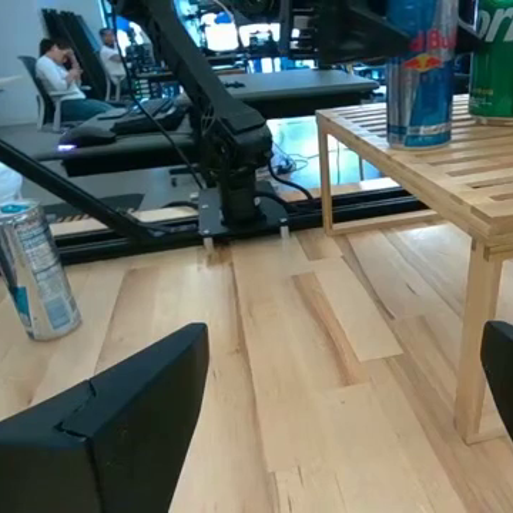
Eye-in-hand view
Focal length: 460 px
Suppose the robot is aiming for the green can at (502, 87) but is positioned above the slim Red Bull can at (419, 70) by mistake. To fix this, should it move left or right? right
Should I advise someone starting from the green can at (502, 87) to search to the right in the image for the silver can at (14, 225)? no
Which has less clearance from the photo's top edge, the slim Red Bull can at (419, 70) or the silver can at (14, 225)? the slim Red Bull can
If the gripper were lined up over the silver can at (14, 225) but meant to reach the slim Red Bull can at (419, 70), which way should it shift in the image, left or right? right
